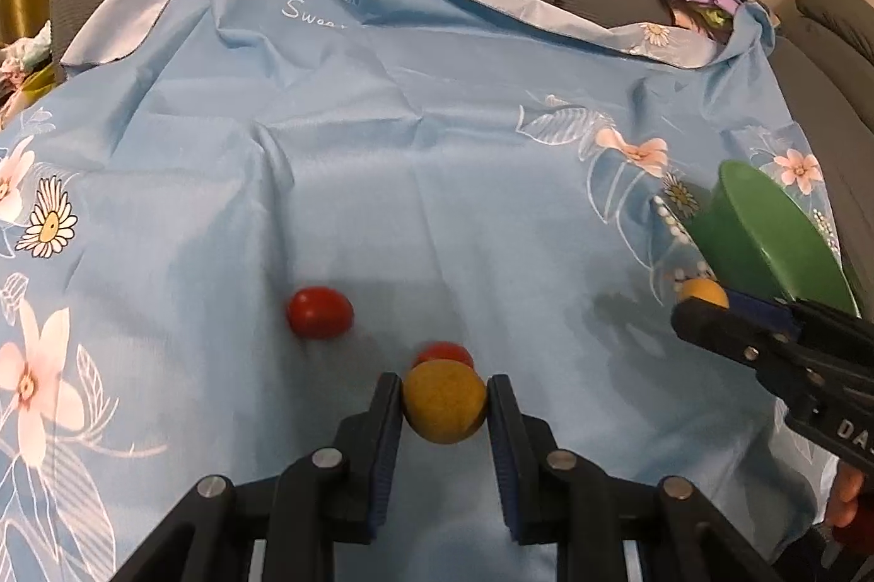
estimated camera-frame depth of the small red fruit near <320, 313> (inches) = 6
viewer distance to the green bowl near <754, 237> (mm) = 199
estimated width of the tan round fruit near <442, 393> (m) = 0.02
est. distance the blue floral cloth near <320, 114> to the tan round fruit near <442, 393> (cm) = 20
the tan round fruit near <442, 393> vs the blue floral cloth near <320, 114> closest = tan round fruit
